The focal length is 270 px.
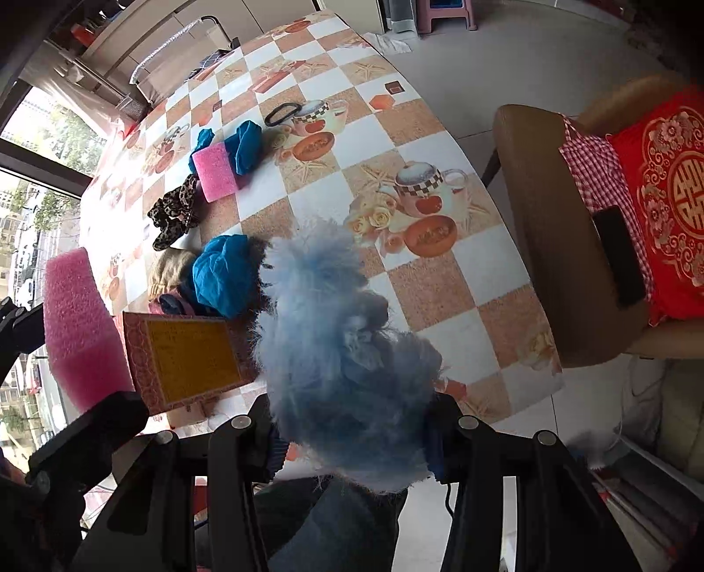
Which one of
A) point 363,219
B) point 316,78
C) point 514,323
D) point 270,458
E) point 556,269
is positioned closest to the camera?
point 270,458

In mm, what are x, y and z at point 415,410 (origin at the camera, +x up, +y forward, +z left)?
(-34, 78, -19)

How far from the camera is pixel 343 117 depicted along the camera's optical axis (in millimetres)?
276

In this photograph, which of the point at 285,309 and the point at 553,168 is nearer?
the point at 285,309

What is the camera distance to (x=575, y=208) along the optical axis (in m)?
0.304

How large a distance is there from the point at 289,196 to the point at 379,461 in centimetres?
27.6

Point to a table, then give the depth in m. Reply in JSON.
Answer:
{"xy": [418, 131], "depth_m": 0.255}

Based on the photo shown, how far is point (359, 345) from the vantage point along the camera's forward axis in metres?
0.070

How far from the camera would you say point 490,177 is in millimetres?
575

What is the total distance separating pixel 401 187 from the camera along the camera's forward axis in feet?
0.838

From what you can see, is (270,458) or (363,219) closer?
(270,458)

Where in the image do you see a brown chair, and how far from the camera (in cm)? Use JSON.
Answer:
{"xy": [549, 246], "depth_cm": 32.0}

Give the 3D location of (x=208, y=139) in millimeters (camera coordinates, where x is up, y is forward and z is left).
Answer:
(222, 286, 203)

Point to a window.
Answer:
(26, 185)

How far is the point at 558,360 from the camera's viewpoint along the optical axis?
8.06 inches

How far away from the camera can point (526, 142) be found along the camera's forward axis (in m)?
0.329

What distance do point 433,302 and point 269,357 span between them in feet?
0.621

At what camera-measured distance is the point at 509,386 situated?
214 mm

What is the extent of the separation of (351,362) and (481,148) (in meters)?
1.006

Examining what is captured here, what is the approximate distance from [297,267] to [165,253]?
0.306 metres
